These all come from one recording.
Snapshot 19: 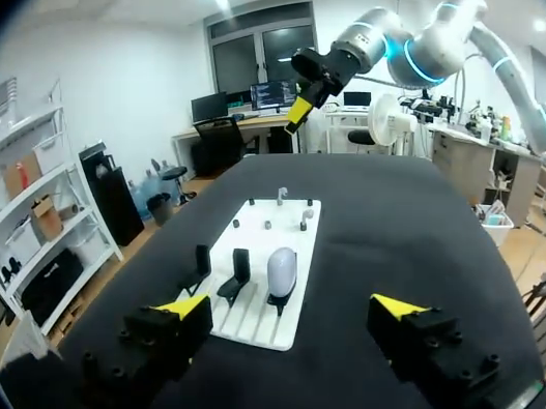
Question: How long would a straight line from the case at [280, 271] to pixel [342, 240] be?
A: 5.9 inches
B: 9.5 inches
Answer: A

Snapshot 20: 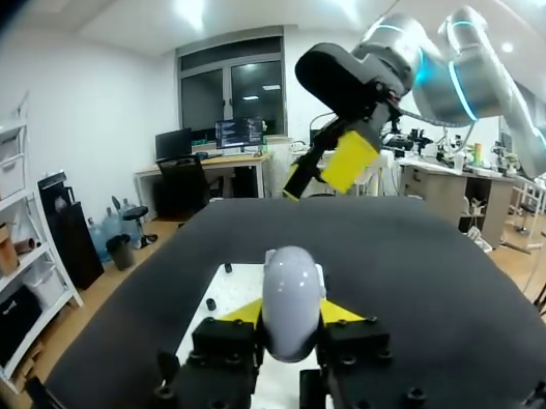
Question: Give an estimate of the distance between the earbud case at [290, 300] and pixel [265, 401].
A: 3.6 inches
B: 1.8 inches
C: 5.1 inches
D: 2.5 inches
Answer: C

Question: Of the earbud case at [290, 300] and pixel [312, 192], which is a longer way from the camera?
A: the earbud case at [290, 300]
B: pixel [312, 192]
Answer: B

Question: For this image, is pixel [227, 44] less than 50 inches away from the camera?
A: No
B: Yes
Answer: A

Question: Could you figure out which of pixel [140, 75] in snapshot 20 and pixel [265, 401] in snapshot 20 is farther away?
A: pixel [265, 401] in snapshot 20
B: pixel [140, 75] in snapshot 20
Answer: B

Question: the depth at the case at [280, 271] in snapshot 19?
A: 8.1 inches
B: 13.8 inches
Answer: A

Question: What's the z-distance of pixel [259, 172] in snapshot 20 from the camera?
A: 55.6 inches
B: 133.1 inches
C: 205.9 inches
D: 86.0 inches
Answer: D

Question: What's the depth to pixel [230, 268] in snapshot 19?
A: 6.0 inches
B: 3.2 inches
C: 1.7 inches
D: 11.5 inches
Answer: D

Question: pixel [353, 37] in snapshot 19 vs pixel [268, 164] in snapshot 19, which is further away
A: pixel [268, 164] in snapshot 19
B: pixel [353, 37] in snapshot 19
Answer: A

